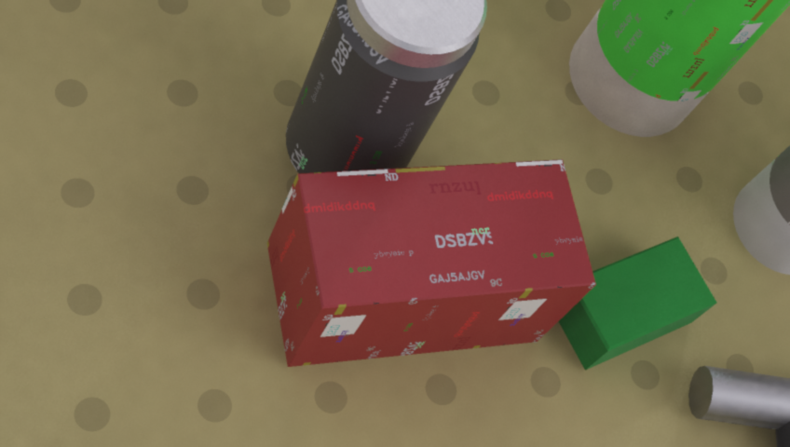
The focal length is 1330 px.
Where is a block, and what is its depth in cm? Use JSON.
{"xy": [636, 303], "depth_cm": 66.3}
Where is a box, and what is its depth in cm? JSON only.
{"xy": [425, 260], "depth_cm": 58.9}
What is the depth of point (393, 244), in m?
0.588
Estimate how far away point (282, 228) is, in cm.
62.4
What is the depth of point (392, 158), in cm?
64.0
